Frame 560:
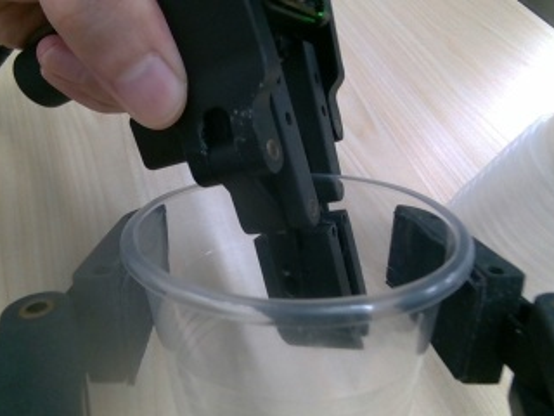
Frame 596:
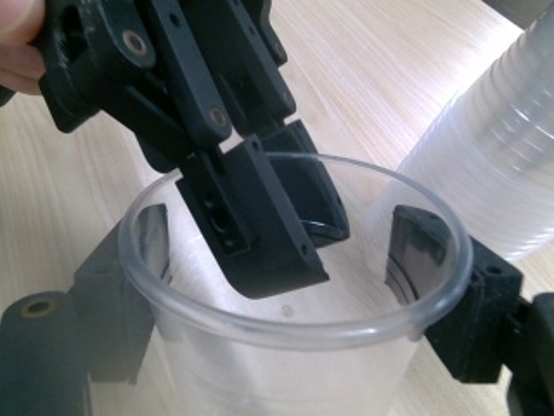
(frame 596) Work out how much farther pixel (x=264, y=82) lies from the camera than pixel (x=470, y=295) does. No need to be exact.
48 mm
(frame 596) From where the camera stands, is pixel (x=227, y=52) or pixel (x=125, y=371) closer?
pixel (x=125, y=371)
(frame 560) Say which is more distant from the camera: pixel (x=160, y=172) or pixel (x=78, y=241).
pixel (x=160, y=172)
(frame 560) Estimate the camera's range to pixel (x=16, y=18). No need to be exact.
101 mm
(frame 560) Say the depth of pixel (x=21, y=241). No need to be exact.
173 mm
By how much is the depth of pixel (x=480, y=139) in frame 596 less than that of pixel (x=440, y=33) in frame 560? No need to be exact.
250 mm
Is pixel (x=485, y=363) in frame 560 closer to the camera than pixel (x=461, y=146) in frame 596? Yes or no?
yes
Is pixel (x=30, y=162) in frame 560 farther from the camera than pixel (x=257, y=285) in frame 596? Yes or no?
yes
